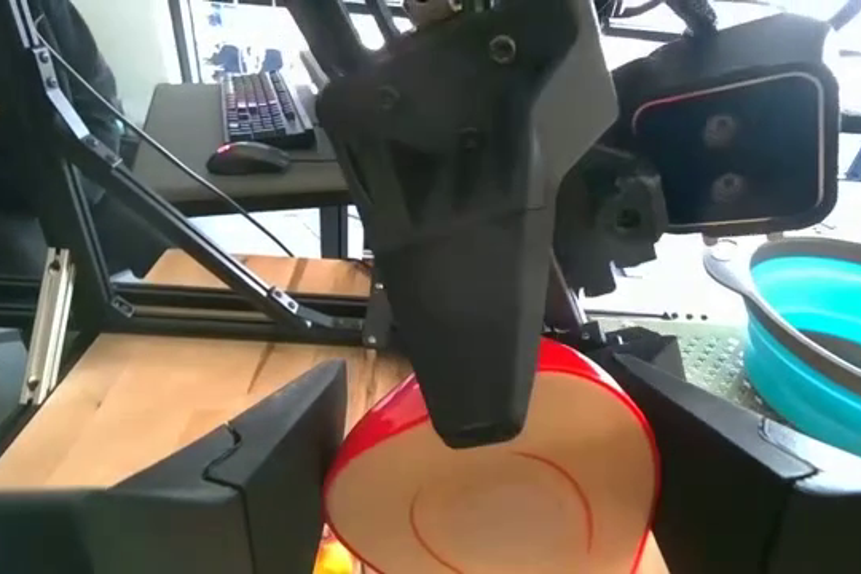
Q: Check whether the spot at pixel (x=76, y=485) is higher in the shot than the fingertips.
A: No
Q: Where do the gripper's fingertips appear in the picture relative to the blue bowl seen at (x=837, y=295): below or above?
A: Below
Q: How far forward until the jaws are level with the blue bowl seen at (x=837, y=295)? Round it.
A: 0.28 m
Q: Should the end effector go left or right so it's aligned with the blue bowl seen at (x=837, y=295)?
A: Right
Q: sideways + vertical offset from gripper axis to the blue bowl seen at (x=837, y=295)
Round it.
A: 0.31 m right, then 0.09 m down
